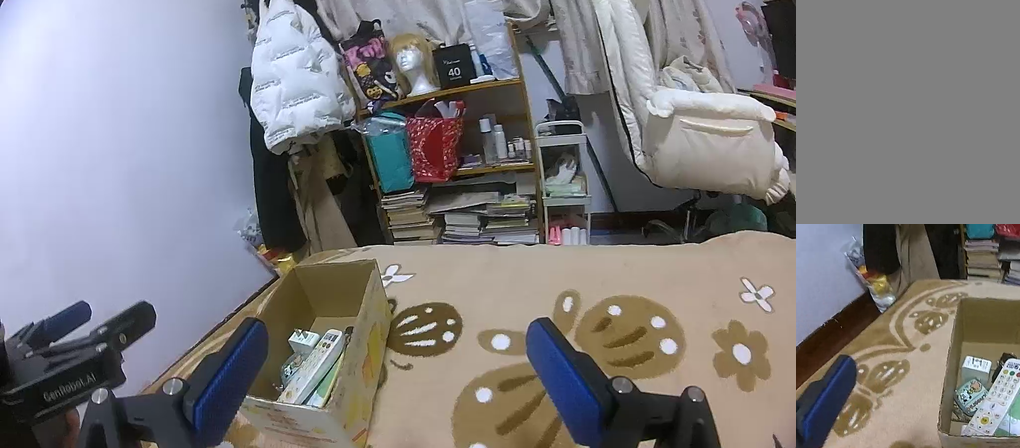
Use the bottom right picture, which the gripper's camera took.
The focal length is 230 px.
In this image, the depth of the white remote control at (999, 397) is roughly 11.1 inches.
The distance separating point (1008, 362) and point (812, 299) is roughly 43.7 inches.
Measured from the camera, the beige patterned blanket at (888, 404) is 15.1 inches away.
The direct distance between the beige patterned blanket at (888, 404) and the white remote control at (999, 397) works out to 7.4 inches.
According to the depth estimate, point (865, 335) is 21.9 inches from the camera.
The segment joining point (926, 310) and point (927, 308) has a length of 0.4 inches.
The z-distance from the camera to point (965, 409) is 12.5 inches.
